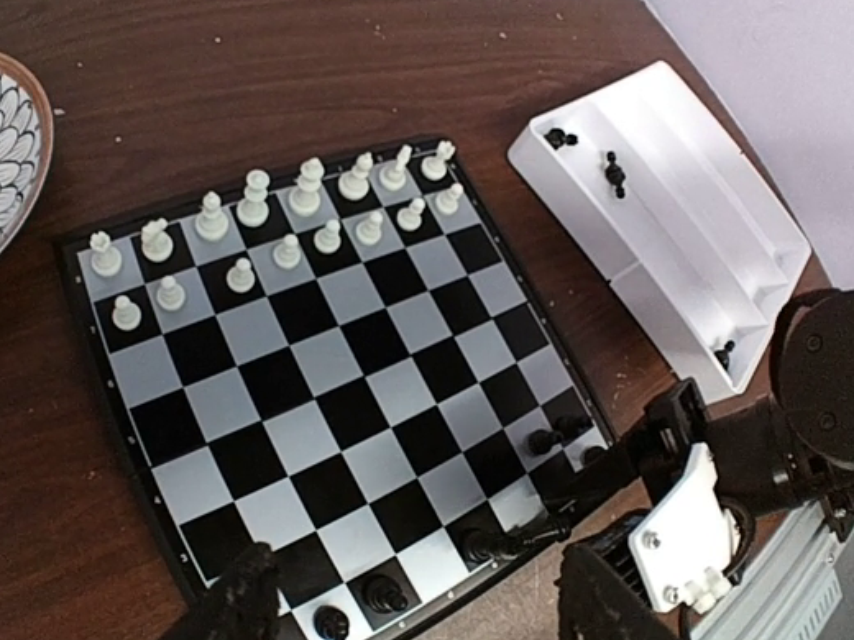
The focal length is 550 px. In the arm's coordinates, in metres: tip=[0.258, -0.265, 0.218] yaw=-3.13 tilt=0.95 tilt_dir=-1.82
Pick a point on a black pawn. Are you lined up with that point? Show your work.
Black pawn: at (329, 619)
Spot straight below the gripper: (293, 557)
Offset right in the picture ≈ 0.019 m
Offset up in the picture ≈ -0.032 m
Picture right, in the arm's axes = (cos(yaw), sin(yaw)) = (cos(-3.13), sin(-3.13)) = (-1.000, -0.012)
Picture up, in the arm's axes = (-sin(yaw), cos(yaw)) = (0.012, -1.000)
Move = offset right × picture right + offset up × picture up = 0.019 × (-1.000, -0.012) + (-0.032) × (0.012, -1.000) = (-0.019, 0.032) m
Goal = tip + move = (0.258, -0.265) + (-0.019, 0.032) = (0.239, -0.233) m
Distance to move = √((-0.019)² + 0.032²) = 0.037 m
Lined up (within 0.02 m)? 0.037 ≥ 0.02, so no
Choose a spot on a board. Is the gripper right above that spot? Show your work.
Board: at (337, 414)
Spot straight below the gripper: (293, 557)
Offset right in the picture ≈ 0.019 m
Offset up in the picture ≈ 0.079 m
Picture right, in the arm's axes = (cos(yaw), sin(yaw)) = (cos(-3.13), sin(-3.13)) = (-1.000, -0.012)
Picture up, in the arm's axes = (-sin(yaw), cos(yaw)) = (0.012, -1.000)
Move = offset right × picture right + offset up × picture up = 0.019 × (-1.000, -0.012) + 0.079 × (0.012, -1.000) = (-0.018, -0.079) m
Goal = tip + move = (0.258, -0.265) + (-0.018, -0.079) = (0.240, -0.344) m
Distance to move = √((-0.018)² + (-0.079)²) = 0.081 m
Lined up (within 0.02 m)? 0.081 ≥ 0.02, so no
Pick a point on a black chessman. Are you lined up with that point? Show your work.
Black chessman: at (615, 173)
Spot straight below the gripper: (293, 557)
Offset right in the picture ≈ 0.249 m
Offset up in the picture ≈ 0.308 m
Picture right, in the arm's axes = (cos(yaw), sin(yaw)) = (cos(-3.13), sin(-3.13)) = (-1.000, -0.012)
Picture up, in the arm's axes = (-sin(yaw), cos(yaw)) = (0.012, -1.000)
Move = offset right × picture right + offset up × picture up = 0.249 × (-1.000, -0.012) + 0.308 × (0.012, -1.000) = (-0.245, -0.311) m
Goal = tip + move = (0.258, -0.265) + (-0.245, -0.311) = (0.013, -0.576) m
Distance to move = √((-0.245)² + (-0.311)²) = 0.396 m
Lined up (within 0.02 m)? 0.396 ≥ 0.02, so no
